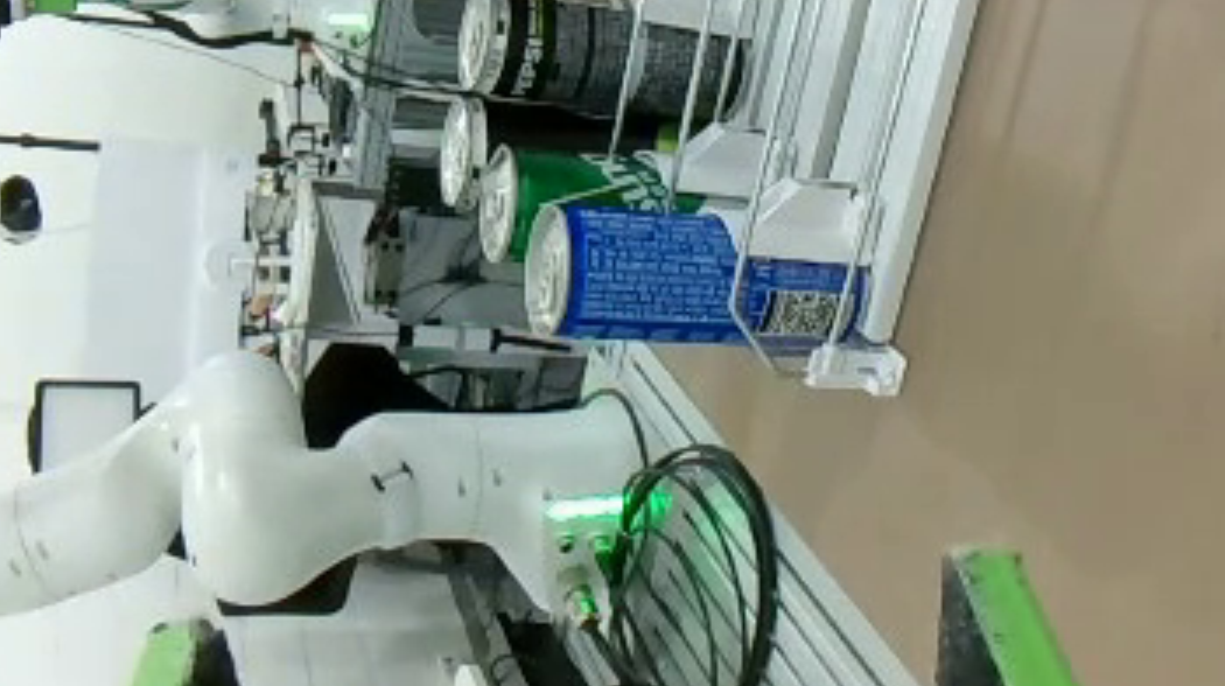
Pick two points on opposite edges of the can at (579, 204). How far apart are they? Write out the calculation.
True size: about 9.9 cm
Opposite edges: (481, 204), (701, 204)
Apparent size = 701 - 481 = 220 px
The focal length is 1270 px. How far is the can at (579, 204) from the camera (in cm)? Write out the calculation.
Distance = focal length * true size / apparent size = 1270 * 9.9 / 220 = 57.1 cm
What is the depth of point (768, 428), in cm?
62.0
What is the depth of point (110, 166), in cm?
265.2
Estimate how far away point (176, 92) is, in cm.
379.1
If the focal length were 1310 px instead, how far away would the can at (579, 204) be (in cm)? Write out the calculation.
Distance = focal length * true size / apparent size = 1310 * 9.9 / 220 = 59.0 cm
